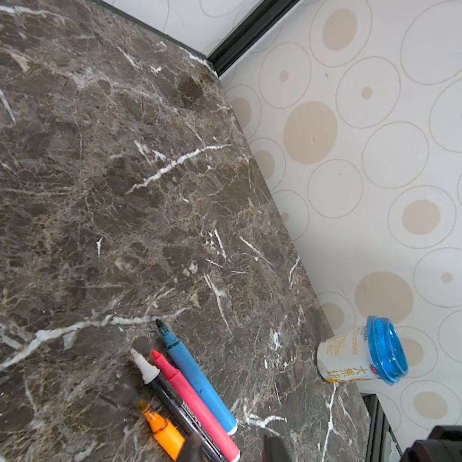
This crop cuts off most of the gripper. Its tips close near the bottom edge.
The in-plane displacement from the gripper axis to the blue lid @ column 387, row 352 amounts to 0.217 m to the right and 0.200 m down.
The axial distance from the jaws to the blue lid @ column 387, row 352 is 0.285 m.
